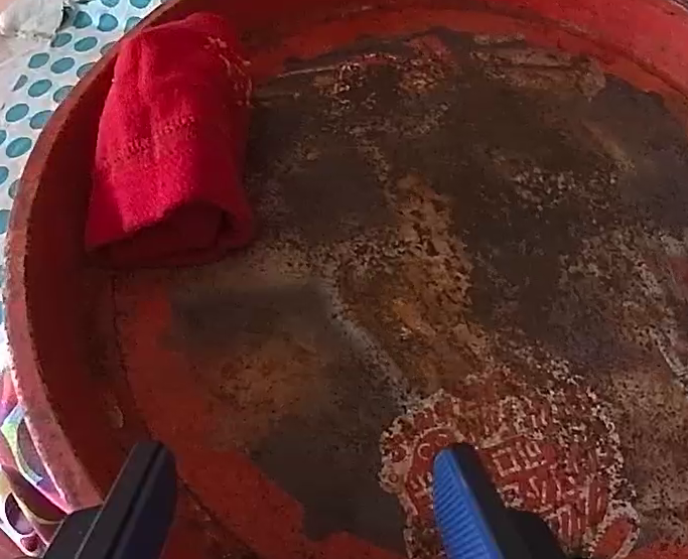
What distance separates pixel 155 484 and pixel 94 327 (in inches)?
4.19

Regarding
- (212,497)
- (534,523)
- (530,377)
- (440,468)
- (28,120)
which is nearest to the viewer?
(534,523)

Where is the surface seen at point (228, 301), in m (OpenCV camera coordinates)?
(-0.037, 0.007, 0.198)

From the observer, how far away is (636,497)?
6.35 inches

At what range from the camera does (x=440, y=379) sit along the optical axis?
183 millimetres

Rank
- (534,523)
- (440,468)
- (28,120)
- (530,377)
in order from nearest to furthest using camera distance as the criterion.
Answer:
(534,523)
(440,468)
(530,377)
(28,120)

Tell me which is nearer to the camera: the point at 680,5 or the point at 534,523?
the point at 534,523

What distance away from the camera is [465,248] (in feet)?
0.688

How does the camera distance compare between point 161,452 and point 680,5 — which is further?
point 680,5

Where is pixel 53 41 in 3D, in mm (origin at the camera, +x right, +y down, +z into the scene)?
(-279, -234, 524)

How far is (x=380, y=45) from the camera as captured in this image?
27.1 cm

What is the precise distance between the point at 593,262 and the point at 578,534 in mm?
95

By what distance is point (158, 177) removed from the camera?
0.170m

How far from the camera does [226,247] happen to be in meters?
0.202

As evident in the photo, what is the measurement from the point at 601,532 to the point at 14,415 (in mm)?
183

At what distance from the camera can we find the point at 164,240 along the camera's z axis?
0.633 feet

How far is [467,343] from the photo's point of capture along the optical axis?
19.0 centimetres

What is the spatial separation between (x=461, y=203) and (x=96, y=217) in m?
0.127

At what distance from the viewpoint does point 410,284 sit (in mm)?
202

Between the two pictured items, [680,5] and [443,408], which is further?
[680,5]

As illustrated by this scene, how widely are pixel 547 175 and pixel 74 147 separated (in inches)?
6.86

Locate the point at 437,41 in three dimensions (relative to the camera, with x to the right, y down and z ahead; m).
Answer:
(0.045, -0.111, 0.273)

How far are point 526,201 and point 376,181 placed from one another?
0.185 feet
